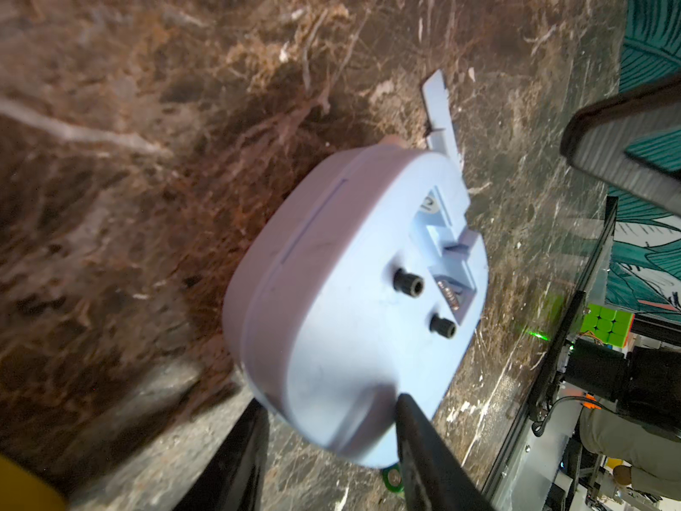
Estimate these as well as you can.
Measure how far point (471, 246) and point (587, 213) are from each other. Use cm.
43.2 centimeters
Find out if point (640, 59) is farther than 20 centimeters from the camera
yes
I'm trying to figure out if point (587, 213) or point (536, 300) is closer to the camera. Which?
point (536, 300)
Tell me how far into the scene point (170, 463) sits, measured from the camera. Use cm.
9.1 centimeters
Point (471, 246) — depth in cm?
10.8 centimeters
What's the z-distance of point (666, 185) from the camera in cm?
9.1 centimeters
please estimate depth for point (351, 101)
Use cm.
10.9 centimeters
